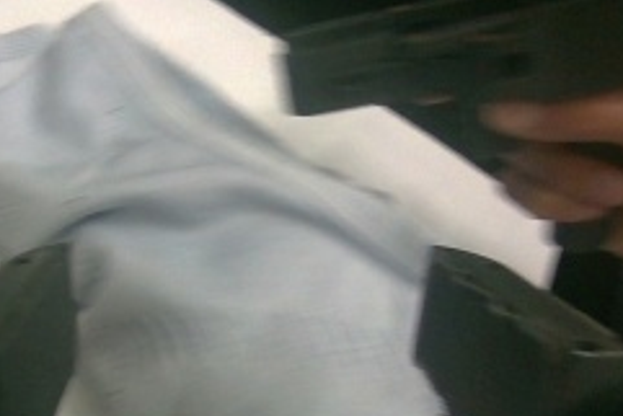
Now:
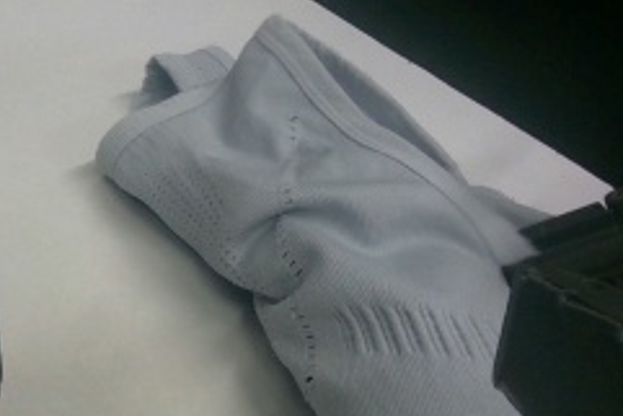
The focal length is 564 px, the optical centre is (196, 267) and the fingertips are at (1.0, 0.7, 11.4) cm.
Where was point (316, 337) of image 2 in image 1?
[118, 347]
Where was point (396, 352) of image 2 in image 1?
[194, 361]
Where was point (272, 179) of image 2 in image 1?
[75, 173]
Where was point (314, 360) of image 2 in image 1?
[116, 372]
